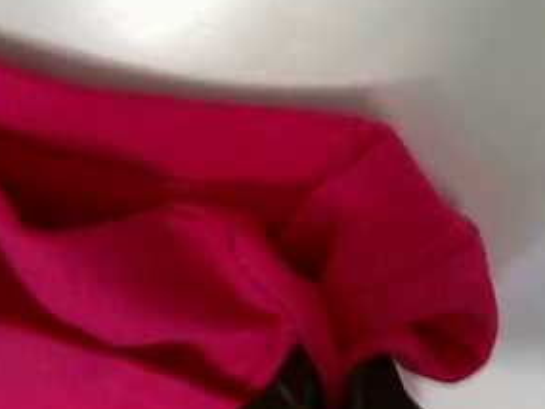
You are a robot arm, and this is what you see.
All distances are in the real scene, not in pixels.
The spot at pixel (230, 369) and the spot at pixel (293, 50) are 6.5 cm apart.
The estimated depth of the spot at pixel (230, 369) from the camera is 14.5 cm.
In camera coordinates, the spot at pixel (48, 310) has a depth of 14.9 cm.
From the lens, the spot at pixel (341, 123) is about 11.5 cm away.
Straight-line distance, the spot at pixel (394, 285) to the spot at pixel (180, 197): 3.9 cm.
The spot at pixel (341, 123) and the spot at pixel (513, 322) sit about 5.1 cm from each other.
